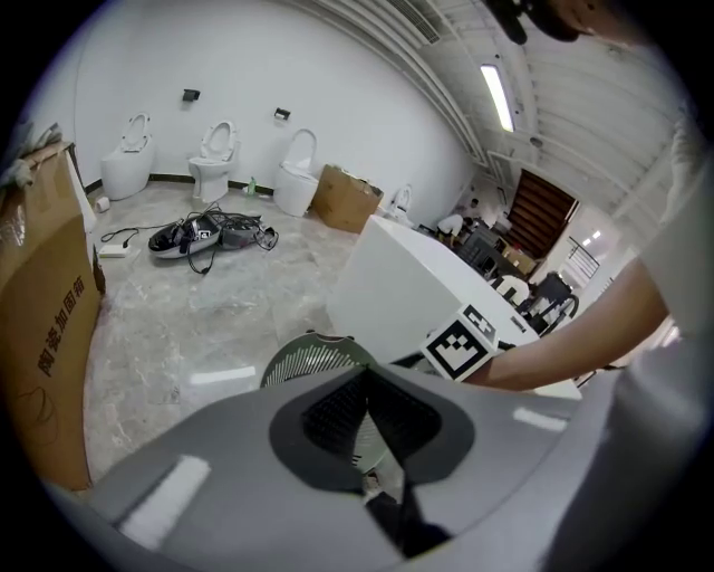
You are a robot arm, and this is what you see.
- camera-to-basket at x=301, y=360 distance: 0.45 m
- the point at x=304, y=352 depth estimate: 0.46 m
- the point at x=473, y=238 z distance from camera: 2.96 m
